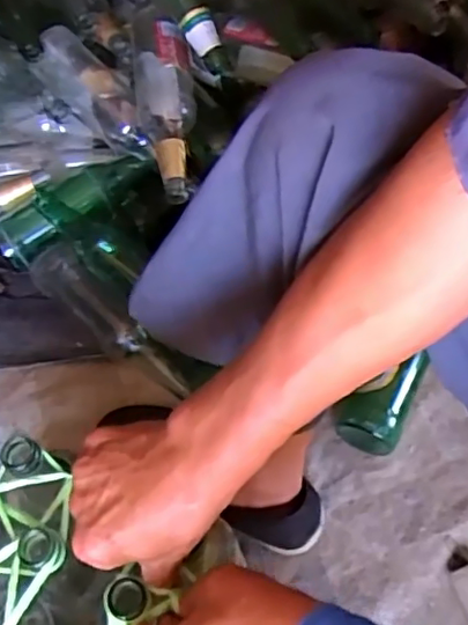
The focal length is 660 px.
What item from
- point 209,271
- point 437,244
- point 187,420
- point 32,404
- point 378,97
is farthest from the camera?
point 32,404

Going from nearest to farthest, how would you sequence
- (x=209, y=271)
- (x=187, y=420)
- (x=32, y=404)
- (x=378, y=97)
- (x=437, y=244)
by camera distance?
(x=437, y=244)
(x=378, y=97)
(x=187, y=420)
(x=209, y=271)
(x=32, y=404)

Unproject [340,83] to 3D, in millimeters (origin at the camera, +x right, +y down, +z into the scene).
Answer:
(56, -120, 349)

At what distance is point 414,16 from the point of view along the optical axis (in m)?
0.747

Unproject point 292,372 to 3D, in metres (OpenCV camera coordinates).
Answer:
(0.030, 0.030, 0.342)

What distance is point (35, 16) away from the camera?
80.0cm

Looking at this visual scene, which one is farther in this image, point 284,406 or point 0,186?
point 0,186

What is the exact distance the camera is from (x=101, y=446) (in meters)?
0.416

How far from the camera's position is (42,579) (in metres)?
0.449

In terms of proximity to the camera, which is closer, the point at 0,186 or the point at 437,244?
the point at 437,244

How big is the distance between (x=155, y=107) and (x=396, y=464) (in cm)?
51.4

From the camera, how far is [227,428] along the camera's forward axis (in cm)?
36.4

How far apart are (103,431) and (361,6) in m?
0.581

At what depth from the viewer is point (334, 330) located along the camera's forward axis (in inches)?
12.85

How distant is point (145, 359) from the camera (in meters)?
0.764

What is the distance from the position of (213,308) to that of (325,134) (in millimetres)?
178

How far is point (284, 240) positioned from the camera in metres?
0.375

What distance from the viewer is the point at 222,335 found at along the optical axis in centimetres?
50.4

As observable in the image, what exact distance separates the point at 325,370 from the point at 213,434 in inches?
2.92

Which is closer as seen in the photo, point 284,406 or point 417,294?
point 417,294

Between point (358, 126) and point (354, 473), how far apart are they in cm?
47.9

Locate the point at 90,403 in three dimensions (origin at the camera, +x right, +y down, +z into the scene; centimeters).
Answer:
(-16.6, 10.5, 76.2)

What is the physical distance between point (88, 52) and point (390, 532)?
0.652m
